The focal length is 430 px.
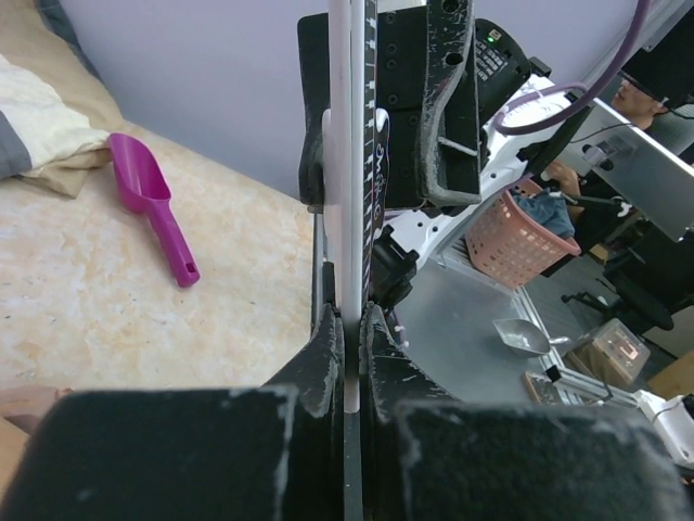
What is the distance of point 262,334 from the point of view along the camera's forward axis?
519 millimetres

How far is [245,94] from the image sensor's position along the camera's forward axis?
712 millimetres

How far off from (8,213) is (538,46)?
75.5cm

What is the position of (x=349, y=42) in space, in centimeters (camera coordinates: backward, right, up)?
(-9.8, -0.1, 5.1)

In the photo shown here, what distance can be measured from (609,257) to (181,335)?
509.1 centimetres

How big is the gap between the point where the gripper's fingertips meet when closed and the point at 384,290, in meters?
0.374

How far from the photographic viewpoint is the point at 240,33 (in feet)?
2.139

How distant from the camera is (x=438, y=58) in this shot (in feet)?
0.621

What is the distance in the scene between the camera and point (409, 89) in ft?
0.672

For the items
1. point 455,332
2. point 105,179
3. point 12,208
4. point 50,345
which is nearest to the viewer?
point 50,345

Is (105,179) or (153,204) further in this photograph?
(105,179)

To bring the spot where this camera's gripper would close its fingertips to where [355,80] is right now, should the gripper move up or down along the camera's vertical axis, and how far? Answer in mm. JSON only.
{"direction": "up", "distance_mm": 63}

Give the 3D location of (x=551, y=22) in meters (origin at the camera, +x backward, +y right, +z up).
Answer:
(-0.645, 0.306, 0.368)

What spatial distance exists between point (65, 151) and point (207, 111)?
28.2 cm

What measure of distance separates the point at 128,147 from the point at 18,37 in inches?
8.60

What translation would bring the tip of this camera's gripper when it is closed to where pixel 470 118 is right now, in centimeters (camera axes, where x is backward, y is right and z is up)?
(-5.2, 5.5, 8.7)

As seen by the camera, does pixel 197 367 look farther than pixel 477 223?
No

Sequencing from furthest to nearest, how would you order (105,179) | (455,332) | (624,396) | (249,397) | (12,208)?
(624,396) → (455,332) → (105,179) → (12,208) → (249,397)

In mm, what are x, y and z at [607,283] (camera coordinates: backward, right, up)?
(-4587, 2786, -246)

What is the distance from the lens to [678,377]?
10.378 ft

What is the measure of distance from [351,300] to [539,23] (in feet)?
2.309

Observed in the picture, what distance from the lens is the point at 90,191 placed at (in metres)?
0.524

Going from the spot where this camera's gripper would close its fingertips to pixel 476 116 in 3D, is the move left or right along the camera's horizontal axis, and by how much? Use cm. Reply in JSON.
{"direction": "right", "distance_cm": 5.8}

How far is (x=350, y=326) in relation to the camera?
0.124 metres

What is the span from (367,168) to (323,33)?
0.420ft

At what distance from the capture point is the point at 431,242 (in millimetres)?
523

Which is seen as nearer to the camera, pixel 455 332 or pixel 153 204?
pixel 153 204
